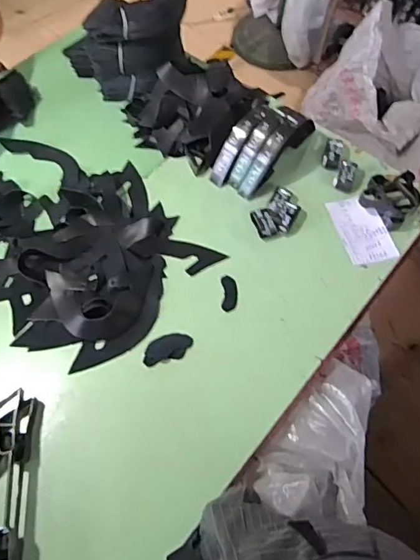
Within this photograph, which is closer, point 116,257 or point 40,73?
point 116,257

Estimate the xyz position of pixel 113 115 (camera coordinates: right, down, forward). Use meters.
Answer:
(-0.235, -0.404, 1.098)

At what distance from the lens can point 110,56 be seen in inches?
39.66

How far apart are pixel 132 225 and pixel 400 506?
1.043 metres

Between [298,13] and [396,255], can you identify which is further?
[298,13]

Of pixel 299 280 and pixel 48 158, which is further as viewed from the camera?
pixel 48 158

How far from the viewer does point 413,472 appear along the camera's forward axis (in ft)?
4.512

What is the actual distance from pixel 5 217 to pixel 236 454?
25.46 inches

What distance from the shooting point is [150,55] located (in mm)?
1046

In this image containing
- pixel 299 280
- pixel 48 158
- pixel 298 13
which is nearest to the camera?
pixel 299 280

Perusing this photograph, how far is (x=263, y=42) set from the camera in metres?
2.212

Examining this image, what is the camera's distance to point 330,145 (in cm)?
102.0

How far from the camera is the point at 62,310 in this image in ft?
2.841

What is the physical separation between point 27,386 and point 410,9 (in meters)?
1.845

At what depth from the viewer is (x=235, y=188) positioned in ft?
3.314

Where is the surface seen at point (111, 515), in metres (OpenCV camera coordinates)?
(-0.147, 0.345, 0.729)

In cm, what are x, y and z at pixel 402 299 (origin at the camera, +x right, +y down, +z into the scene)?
(69.3, 6.0, 172.1)

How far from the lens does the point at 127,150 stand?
1.055 metres

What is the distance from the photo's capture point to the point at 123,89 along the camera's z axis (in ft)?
3.524

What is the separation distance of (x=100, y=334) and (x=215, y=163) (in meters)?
0.446

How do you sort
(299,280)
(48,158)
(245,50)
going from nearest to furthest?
(299,280)
(48,158)
(245,50)

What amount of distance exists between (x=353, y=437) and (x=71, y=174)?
2.515 feet

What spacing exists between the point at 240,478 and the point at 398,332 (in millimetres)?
1109
